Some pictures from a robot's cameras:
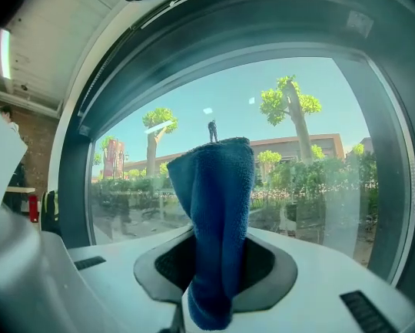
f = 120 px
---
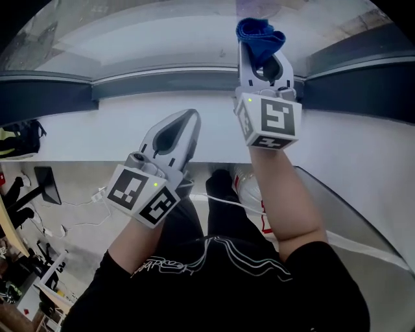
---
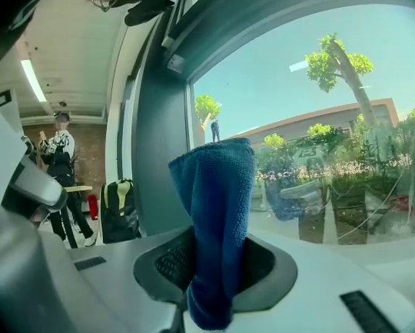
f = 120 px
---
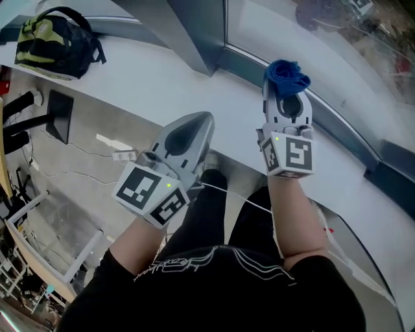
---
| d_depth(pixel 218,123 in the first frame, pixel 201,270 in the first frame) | 14.2 cm |
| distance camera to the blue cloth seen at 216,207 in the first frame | 7.2 cm |
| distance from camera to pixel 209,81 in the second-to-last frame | 27.0 cm |
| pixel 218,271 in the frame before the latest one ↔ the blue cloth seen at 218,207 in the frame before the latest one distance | 5.0 cm |
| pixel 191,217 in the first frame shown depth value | 8.1 cm |
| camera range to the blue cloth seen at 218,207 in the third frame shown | 7.2 cm |
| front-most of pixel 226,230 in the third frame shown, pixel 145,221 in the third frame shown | pixel 226,230 in the third frame shown |
